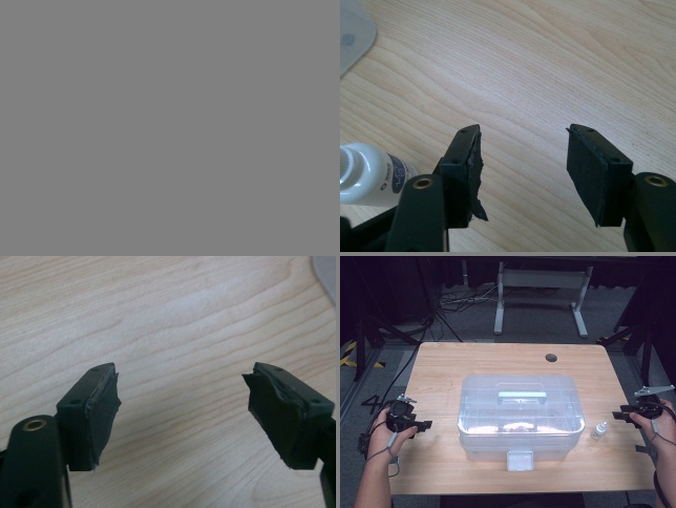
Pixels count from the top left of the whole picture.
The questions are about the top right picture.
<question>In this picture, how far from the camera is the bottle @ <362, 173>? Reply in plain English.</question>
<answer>I'd say 10.5 centimetres.</answer>
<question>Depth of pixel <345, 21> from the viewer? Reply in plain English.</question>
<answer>Estimated at 21.5 centimetres.</answer>
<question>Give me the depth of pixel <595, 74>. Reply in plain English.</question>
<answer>18.0 centimetres.</answer>
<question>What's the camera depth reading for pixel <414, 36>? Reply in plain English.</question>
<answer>I'd estimate 20.5 centimetres.</answer>
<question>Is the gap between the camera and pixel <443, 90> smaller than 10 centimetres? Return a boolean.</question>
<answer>false</answer>
